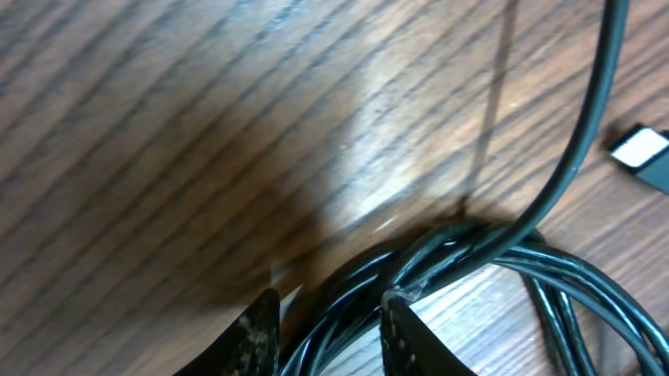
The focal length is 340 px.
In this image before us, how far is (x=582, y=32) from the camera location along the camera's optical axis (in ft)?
0.331

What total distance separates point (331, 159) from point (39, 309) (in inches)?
3.45

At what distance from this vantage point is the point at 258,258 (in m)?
0.098

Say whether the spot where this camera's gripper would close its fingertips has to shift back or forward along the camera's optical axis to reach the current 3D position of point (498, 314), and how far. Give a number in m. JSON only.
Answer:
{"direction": "forward", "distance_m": 0.027}

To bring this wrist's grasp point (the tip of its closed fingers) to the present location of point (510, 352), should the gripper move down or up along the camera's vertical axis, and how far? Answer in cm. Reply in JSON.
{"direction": "down", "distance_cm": 2.9}

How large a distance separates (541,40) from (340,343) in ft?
0.360

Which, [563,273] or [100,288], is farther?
[563,273]

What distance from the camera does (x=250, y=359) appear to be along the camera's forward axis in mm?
65

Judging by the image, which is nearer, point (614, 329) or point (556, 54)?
point (556, 54)

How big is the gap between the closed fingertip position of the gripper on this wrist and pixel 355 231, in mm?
23

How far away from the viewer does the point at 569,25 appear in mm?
100

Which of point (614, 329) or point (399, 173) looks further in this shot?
point (614, 329)

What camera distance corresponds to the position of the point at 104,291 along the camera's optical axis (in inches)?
3.60

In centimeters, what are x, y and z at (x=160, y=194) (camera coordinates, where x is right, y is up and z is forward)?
(-4.6, -0.2, 8.8)

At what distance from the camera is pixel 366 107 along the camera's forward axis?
93 mm

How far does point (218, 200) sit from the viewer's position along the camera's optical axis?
0.092 metres

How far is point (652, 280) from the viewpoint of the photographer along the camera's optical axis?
13.4 centimetres

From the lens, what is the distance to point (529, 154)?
108mm

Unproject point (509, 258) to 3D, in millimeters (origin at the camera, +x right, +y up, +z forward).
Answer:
(57, -23, 111)

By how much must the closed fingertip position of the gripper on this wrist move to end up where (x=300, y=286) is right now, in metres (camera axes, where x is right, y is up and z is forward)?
(-0.010, 0.004, 0.008)

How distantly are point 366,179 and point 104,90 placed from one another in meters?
0.070

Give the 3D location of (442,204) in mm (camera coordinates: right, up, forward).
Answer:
(33, -5, 106)

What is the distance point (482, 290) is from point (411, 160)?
0.056 metres

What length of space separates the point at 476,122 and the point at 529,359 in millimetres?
98
